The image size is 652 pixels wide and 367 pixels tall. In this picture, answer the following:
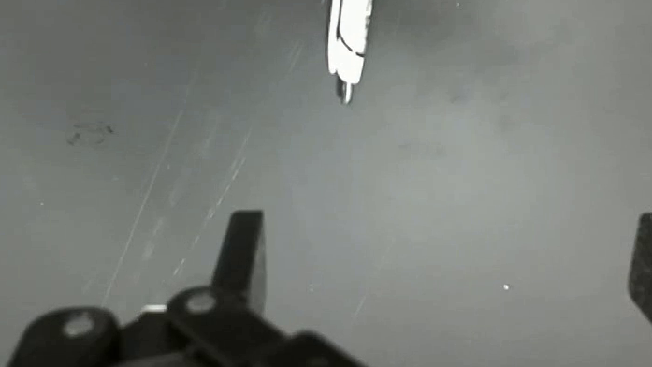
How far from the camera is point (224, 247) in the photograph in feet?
0.456

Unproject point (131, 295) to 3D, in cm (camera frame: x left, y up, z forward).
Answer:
(8.7, -5.0, 31.0)

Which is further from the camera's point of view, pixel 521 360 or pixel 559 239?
pixel 521 360

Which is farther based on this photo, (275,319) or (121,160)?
(275,319)

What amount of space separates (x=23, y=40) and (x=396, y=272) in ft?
0.604

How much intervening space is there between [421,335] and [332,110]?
0.393ft

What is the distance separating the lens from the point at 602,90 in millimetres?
286

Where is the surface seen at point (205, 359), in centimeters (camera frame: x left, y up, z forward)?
(1.8, -2.7, 10.5)

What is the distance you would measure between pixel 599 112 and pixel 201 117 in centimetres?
16.7

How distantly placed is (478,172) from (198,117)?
12.1 cm

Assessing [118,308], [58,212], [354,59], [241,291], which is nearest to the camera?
[241,291]

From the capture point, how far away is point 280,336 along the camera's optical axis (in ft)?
0.335

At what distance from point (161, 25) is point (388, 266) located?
14.4 centimetres

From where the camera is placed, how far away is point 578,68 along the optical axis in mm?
282

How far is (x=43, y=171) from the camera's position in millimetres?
284

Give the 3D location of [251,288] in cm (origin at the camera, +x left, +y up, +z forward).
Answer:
(1.4, -2.0, 13.2)

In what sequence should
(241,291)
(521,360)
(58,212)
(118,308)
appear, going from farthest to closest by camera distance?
(521,360)
(118,308)
(58,212)
(241,291)

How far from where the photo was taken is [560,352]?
0.338 metres

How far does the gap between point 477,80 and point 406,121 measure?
0.109 feet

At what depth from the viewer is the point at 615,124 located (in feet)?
0.960

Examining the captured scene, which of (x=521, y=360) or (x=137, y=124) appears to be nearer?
(x=137, y=124)

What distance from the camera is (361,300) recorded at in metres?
0.319

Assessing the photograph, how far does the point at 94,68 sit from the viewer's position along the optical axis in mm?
268
